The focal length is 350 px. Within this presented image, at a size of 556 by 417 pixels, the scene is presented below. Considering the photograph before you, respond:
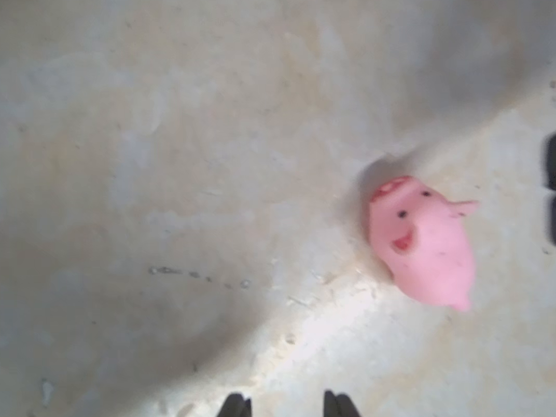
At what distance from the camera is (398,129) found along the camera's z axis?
0.454 feet

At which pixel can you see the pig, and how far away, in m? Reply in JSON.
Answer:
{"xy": [421, 249], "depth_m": 0.114}

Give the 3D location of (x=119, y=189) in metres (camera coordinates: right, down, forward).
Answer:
(-0.050, -0.006, 0.110)

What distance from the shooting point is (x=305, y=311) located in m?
0.132

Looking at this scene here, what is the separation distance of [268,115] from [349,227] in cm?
5.0

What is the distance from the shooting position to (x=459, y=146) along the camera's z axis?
0.148 meters

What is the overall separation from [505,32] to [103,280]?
0.606 ft

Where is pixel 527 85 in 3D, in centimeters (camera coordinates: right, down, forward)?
(11.2, -5.2, 15.6)

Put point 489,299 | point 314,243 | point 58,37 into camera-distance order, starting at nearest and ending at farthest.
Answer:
1. point 58,37
2. point 314,243
3. point 489,299

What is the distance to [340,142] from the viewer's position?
0.132 metres

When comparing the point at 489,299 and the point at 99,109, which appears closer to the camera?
the point at 99,109

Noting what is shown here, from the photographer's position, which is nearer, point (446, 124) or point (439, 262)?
point (439, 262)

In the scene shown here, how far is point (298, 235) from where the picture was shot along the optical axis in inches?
5.08

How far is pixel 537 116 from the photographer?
6.26 inches

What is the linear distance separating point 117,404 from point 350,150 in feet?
0.377

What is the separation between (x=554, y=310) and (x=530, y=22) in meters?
0.126

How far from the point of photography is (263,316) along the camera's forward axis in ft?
0.417

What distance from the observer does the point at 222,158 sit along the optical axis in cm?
11.9
